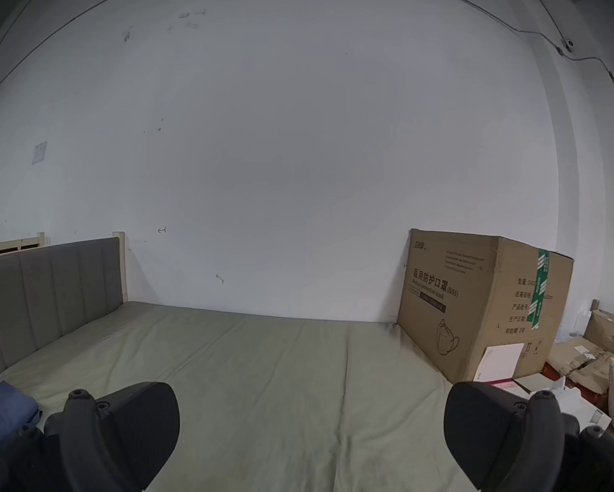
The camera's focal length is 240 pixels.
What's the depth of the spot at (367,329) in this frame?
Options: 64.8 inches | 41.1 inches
41.1 inches

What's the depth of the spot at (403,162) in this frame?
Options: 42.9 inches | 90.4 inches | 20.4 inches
42.9 inches

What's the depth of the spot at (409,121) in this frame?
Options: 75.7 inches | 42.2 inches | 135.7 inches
42.2 inches

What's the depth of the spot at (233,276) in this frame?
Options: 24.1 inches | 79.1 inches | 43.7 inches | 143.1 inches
43.7 inches

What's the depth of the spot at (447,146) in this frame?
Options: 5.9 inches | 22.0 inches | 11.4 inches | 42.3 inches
42.3 inches

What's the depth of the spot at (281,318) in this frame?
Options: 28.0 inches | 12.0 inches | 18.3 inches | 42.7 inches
42.7 inches

